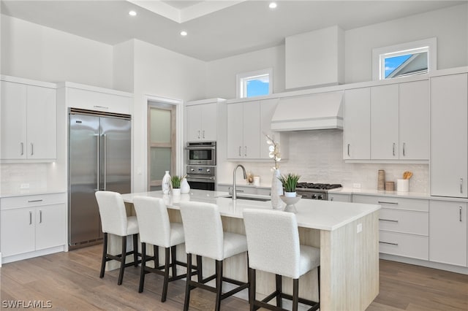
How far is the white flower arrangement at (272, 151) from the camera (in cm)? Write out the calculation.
Edge pixels: (269, 135), (276, 169)
True size ≈ 32.3 cm
Size in pixels = √((276 - 269)² + (169 - 135)²) = 35 px
Focal length ≈ 350 px
Depth = focal length · true size / size in pixels = 350 · 32.3 / 35 = 323.0 cm
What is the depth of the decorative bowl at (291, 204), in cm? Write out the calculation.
Edge pixels: (280, 198), (300, 198)
True size ≈ 17.2 cm
Size in pixels = 300 - 280 = 20 px
Depth = focal length · true size / size in pixels = 350 · 17.2 / 20 = 301.0 cm
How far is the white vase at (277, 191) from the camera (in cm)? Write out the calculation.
Edge pixels: (276, 168), (277, 209)
True size ≈ 36.8 cm
Size in pixels = √((277 - 276)² + (209 - 168)²) = 41 px
Depth = focal length · true size / size in pixels = 350 · 36.8 / 41 = 314.1 cm
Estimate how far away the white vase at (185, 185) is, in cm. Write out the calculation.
Edge pixels: (184, 177), (186, 194)
True size ≈ 20.2 cm
Size in pixels = √((186 - 184)² + (194 - 177)²) = 17 px
Depth = focal length · true size / size in pixels = 350 · 20.2 / 17 = 415.9 cm
